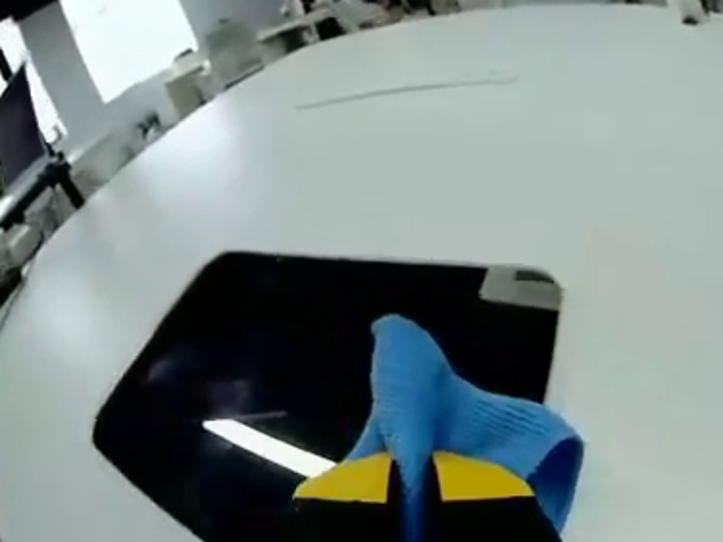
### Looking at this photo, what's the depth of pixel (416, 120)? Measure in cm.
around 36.3 centimeters

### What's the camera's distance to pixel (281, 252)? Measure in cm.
around 26.1 centimeters

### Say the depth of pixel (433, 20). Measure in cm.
around 87.7 centimeters

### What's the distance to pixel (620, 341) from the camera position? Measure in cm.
around 13.5 centimeters

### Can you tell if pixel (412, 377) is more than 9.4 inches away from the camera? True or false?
false

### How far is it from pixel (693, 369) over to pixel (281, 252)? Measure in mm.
around 235 millimeters

